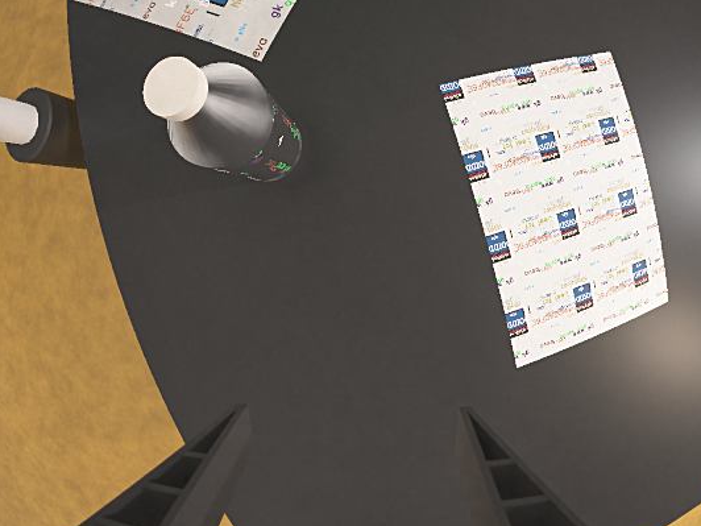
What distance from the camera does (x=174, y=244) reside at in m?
0.389

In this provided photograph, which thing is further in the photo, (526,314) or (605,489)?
(605,489)

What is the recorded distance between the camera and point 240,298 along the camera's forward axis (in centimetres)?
39.4

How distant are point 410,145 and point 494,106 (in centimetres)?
9.4

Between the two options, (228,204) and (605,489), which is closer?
(228,204)

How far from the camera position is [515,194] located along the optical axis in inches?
14.64

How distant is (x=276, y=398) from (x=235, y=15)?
0.398m

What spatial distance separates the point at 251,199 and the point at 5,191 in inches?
50.54

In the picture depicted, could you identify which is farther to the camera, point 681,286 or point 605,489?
point 605,489

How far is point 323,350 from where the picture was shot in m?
0.399

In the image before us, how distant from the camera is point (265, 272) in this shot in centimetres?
39.0

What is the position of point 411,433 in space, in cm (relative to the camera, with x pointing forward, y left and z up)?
(40.9, -6.3, -18.1)

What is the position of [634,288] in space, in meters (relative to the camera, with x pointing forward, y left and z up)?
(0.380, -0.315, -0.031)

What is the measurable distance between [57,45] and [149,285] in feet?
3.931

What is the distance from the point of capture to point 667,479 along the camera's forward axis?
416 mm

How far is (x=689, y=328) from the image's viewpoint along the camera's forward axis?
385mm

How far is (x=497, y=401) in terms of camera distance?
15.80 inches

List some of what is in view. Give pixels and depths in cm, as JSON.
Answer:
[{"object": "bottle", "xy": [223, 119], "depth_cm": 20.3}]
